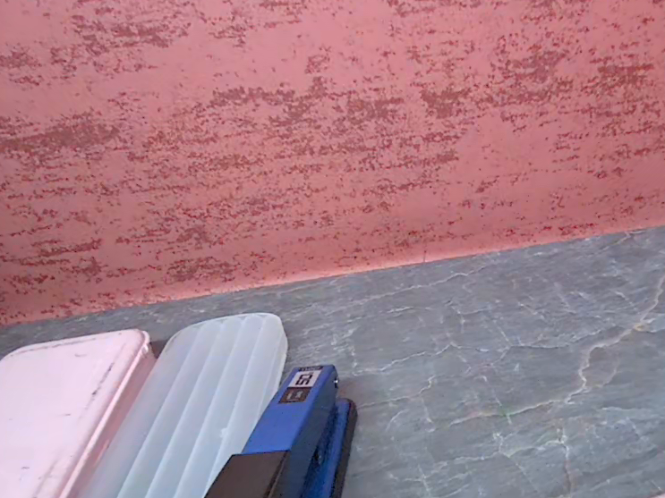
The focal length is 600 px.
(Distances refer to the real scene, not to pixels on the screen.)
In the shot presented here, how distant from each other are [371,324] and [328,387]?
11.0 cm

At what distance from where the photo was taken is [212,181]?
1.669 ft

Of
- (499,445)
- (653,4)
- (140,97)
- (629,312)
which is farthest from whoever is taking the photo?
(140,97)

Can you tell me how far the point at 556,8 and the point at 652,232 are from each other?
7.09 inches

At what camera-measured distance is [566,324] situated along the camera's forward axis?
0.368 meters

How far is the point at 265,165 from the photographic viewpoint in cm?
49.9

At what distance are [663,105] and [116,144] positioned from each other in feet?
1.388

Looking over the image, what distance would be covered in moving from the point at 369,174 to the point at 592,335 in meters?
0.218

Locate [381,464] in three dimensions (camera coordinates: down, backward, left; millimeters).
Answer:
(103, -308, -27)

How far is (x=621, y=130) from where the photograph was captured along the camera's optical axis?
0.455m

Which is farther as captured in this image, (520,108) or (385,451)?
(520,108)

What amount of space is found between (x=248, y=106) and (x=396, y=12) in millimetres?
128

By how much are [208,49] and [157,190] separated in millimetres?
112

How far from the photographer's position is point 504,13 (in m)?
0.433

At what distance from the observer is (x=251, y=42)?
1.518ft

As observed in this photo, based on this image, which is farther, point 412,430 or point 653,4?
point 653,4

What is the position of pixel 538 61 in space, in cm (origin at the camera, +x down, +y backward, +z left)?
(-13.5, -44.3, -15.8)

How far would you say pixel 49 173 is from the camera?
1.709 ft

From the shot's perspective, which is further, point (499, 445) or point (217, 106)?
point (217, 106)

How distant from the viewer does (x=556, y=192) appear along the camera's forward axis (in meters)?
0.481

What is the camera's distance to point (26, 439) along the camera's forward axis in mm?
347

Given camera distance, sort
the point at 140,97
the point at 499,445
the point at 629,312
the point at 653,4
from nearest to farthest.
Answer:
the point at 499,445, the point at 629,312, the point at 653,4, the point at 140,97

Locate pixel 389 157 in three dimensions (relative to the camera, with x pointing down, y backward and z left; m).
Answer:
(-0.067, -0.485, -0.049)
